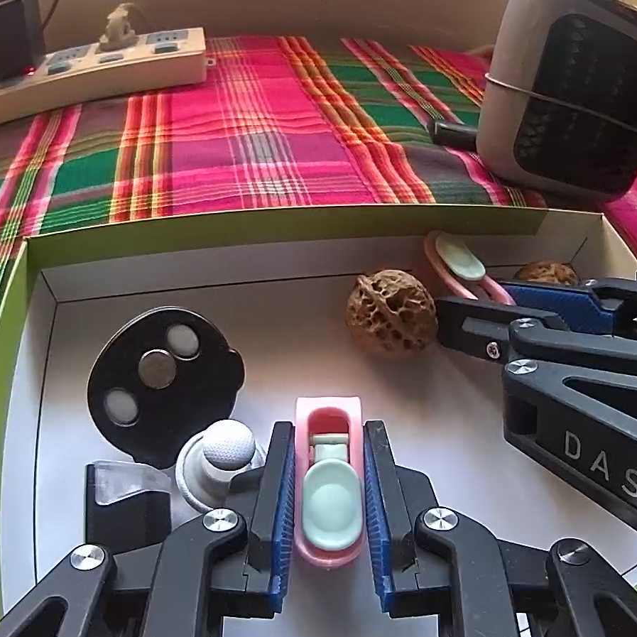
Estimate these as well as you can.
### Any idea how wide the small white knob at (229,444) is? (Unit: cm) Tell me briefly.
The estimated width of the small white knob at (229,444) is 1.2 cm.

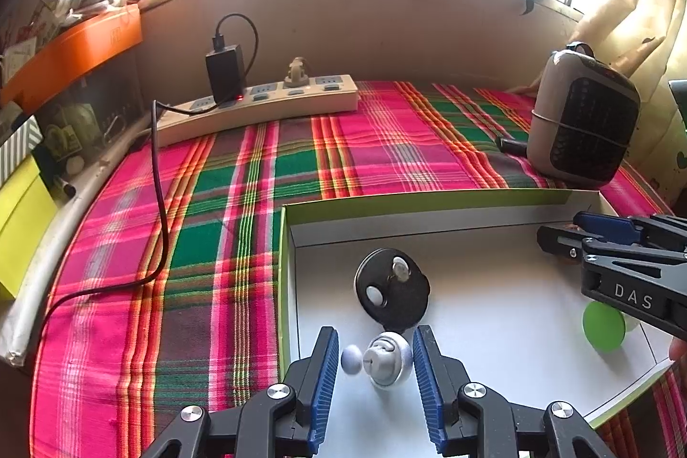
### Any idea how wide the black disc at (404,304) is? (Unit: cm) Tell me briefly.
The estimated width of the black disc at (404,304) is 4.0 cm.

